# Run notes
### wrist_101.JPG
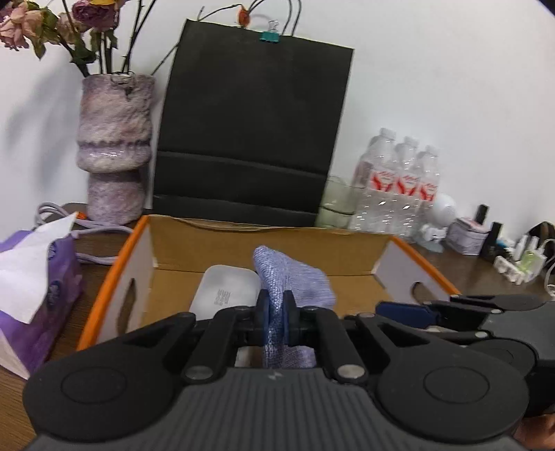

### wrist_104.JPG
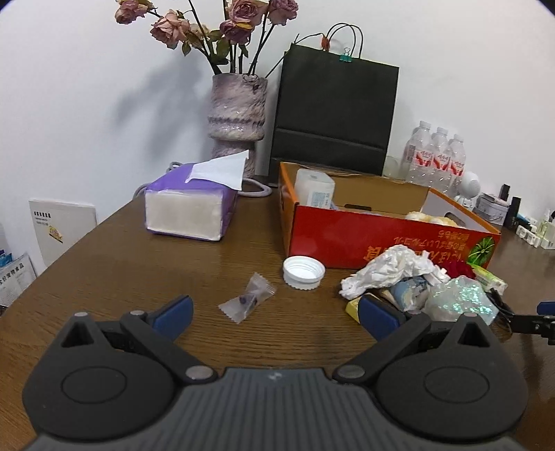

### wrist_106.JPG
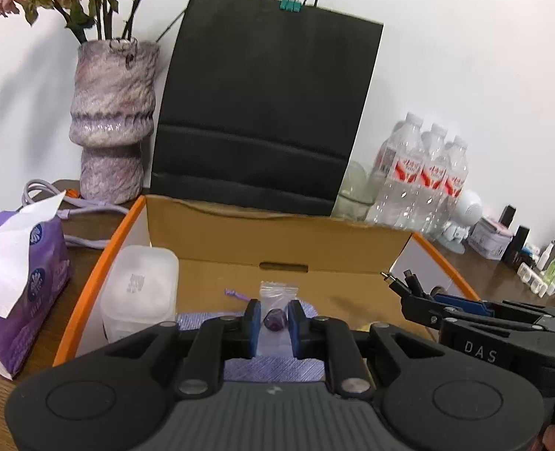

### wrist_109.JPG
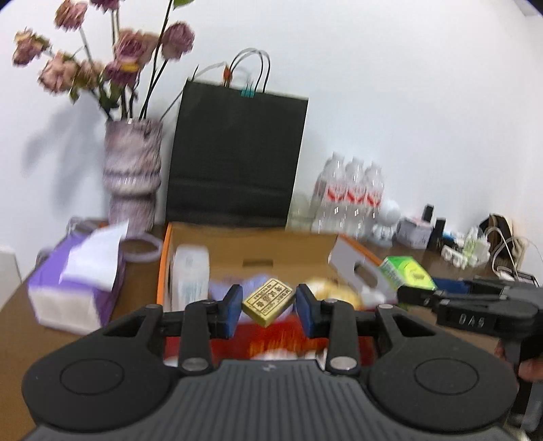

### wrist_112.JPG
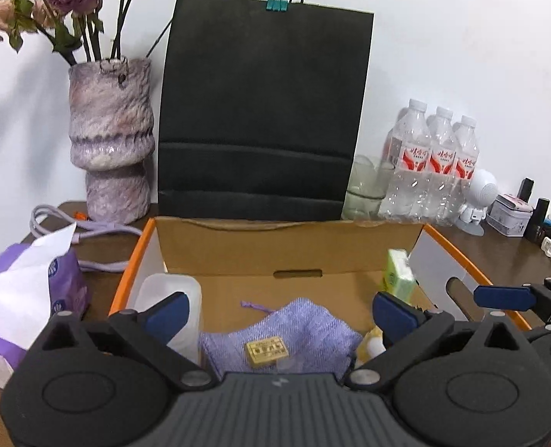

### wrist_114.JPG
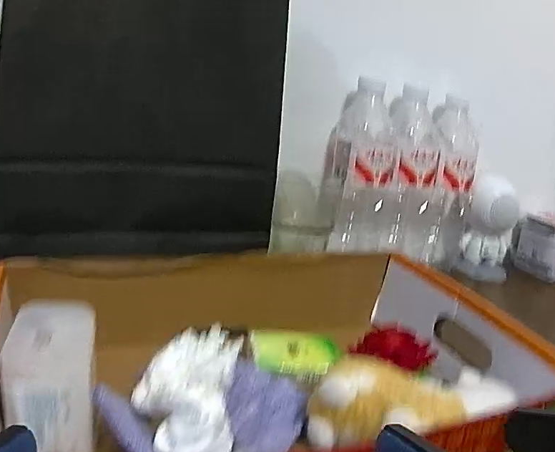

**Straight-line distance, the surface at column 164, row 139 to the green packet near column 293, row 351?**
~21.2 cm

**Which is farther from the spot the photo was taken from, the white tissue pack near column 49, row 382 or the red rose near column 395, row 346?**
the red rose

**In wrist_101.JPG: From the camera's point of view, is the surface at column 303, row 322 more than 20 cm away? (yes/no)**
no

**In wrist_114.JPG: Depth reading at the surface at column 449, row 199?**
~64.1 cm

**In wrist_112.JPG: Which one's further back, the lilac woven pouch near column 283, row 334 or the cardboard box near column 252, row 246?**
the cardboard box

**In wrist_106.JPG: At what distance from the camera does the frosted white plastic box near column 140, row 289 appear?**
~13.3 cm

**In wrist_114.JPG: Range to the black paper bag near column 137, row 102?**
~43.8 cm

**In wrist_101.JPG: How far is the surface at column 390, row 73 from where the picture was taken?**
~41.1 cm

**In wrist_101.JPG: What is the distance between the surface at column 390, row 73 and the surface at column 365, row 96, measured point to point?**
~8.4 cm

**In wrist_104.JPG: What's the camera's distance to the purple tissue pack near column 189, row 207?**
~28.5 cm

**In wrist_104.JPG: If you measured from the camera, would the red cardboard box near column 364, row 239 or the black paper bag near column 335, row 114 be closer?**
the red cardboard box

